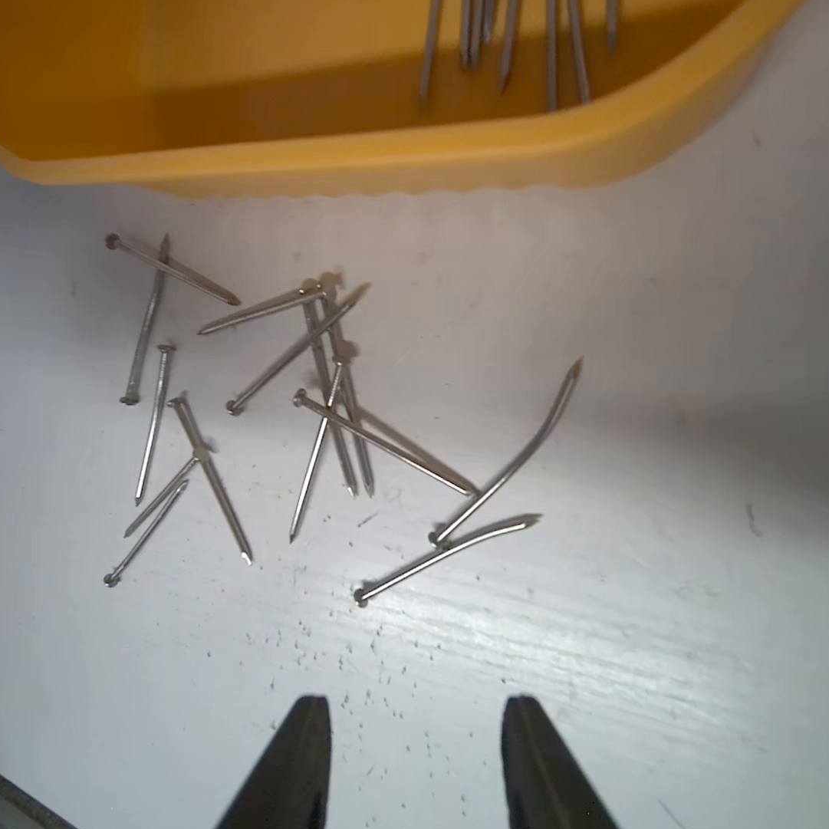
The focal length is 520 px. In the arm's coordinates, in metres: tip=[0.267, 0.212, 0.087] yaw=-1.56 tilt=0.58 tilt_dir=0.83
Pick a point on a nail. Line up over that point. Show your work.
Nail: pixel (526, 521)
Going straight down, the gripper lands at: (523, 577)
Offset right in the image ≈ 0.001 m
Offset up in the image ≈ 0.018 m
Image right, in the arm's axes = (cos(yaw), sin(yaw)) = (cos(-1.56), sin(-1.56)) = (0.011, -1.000)
Image up, in the arm's axes = (-sin(yaw), cos(yaw)) = (1.000, 0.011)
Move = offset right * image right + offset up * image up = 0.001 * (0.011, -1.000) + 0.018 * (1.000, 0.011) = (0.018, -0.001) m
New position = tip + move = (0.267, 0.212) + (0.018, -0.001) = (0.285, 0.211) m
Length of the move = sqrt(0.018^2 + (-0.001)^2) = 0.018 m
Lined up before the move (within 0.02 m)? 0.018 < 0.02, so yes
